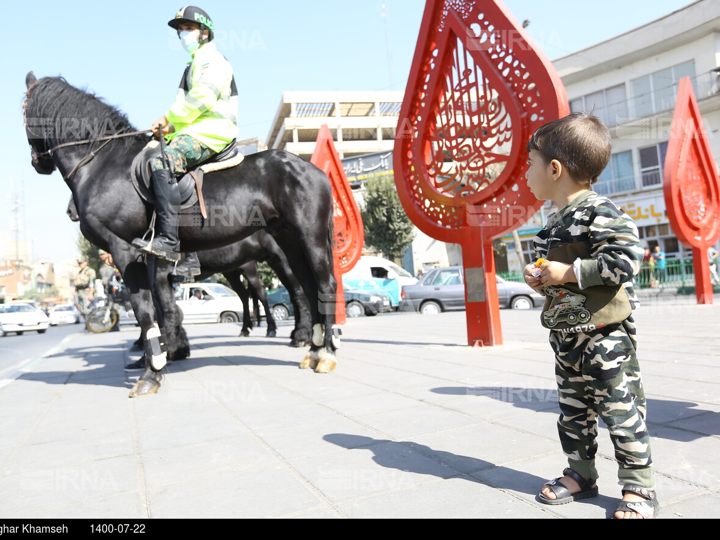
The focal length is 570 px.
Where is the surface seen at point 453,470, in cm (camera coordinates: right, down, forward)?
(40, 86, 244)

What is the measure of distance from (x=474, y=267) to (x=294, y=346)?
2.94m

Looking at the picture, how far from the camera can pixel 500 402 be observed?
12.0 feet

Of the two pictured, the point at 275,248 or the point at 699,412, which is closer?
the point at 699,412

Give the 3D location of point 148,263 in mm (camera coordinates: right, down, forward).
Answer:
(-1949, -65, 5227)

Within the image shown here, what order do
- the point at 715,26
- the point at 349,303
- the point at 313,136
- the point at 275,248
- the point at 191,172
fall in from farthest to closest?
the point at 313,136 > the point at 715,26 > the point at 349,303 > the point at 275,248 > the point at 191,172

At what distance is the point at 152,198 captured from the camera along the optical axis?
506cm

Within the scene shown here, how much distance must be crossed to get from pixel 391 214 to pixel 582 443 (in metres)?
30.3

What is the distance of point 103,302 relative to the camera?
18.9 metres

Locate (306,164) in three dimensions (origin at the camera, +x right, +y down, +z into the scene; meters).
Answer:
(-0.54, -1.05, 5.65)

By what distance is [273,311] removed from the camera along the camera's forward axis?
19960 millimetres

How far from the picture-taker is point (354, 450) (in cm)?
281

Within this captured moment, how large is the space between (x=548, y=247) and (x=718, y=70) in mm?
29632

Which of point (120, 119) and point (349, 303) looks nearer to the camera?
point (120, 119)

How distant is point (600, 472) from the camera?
2342 millimetres

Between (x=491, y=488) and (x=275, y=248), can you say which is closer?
(x=491, y=488)

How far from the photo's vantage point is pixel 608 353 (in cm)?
198

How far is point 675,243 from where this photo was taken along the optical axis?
26905mm

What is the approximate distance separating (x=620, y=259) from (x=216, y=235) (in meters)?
4.14

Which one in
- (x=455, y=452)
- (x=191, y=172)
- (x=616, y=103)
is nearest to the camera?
(x=455, y=452)

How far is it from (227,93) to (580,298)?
4249 millimetres

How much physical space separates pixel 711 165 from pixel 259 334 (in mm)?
9669

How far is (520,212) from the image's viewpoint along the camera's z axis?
242 inches
